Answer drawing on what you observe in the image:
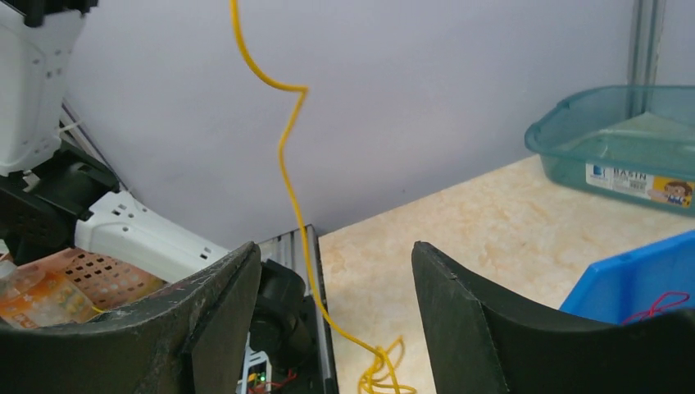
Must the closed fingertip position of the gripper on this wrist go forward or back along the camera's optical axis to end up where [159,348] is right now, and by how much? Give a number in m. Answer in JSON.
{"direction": "back", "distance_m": 0.083}

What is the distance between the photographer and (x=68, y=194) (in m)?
0.366

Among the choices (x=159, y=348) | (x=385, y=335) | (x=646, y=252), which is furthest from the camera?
(x=385, y=335)

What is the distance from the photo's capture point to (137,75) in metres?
0.574

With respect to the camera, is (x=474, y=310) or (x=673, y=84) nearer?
(x=474, y=310)

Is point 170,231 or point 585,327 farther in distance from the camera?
point 170,231

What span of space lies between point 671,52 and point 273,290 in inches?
31.97

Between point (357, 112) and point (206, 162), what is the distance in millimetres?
300

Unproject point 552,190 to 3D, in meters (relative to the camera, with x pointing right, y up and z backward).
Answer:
(0.353, 0.016, -0.607)

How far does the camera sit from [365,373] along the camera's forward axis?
1.476ft

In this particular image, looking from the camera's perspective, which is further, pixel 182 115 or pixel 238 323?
pixel 182 115

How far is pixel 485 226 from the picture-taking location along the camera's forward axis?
591 millimetres

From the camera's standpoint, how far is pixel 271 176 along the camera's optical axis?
70.1 cm

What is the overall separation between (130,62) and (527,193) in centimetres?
69.9

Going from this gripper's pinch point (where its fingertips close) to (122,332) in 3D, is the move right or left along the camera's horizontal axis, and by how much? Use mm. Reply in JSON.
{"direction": "left", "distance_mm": 33}

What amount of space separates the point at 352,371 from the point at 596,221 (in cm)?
41.5

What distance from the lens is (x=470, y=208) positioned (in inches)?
25.32

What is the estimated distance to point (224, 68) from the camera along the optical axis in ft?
1.936

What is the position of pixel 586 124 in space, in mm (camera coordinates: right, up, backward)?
(471, 148, -692)

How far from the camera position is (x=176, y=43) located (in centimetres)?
56.0

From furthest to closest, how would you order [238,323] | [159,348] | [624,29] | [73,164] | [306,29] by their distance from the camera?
[624,29], [306,29], [73,164], [238,323], [159,348]

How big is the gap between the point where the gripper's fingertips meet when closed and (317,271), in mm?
509

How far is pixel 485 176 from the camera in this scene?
0.706m

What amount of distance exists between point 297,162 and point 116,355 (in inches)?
25.58

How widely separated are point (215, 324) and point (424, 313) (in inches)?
2.87

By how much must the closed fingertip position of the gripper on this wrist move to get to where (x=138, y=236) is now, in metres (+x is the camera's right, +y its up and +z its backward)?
(-0.224, -0.020, -0.235)

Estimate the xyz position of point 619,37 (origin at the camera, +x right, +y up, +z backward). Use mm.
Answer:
(516, 308, -666)
